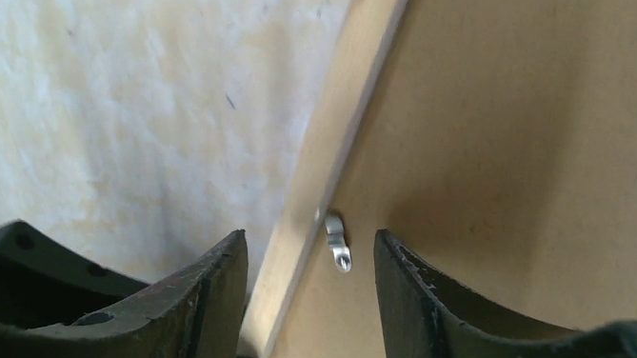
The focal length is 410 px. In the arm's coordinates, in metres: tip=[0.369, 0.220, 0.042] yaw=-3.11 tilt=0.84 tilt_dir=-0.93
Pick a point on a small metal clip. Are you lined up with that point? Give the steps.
Small metal clip: at (334, 226)
Where the gripper would land if lowered straight down: (333, 226)
Offset right in the image ≈ 0.000 m
Offset up in the image ≈ 0.001 m
Image right, in the arm's axes = (cos(yaw), sin(yaw)) = (cos(-3.11), sin(-3.11)) = (-1.000, -0.032)
Image up, in the arm's axes = (-sin(yaw), cos(yaw)) = (0.032, -1.000)
Move = offset right · image right + offset up · image up = 0.000 · (-1.000, -0.032) + 0.001 · (0.032, -1.000) = (0.000, -0.001) m
Goal = tip + move = (0.369, 0.220) + (0.000, -0.001) = (0.369, 0.219) m
Distance to move = √(0.000² + (-0.001)²) = 0.001 m
Lined up (within 0.02 m)? 0.001 < 0.02, so yes
